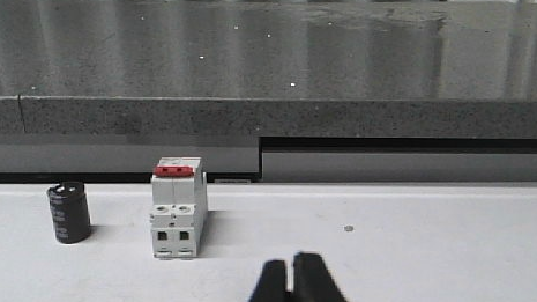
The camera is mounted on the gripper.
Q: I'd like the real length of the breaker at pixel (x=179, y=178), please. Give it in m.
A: 0.082 meters or so.
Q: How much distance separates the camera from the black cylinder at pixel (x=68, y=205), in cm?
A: Its depth is about 47.6 centimeters.
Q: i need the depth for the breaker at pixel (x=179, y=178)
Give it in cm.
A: It's roughly 45.8 centimeters from the lens.
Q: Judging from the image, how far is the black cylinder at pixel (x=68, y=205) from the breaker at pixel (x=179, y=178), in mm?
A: About 100 millimeters.
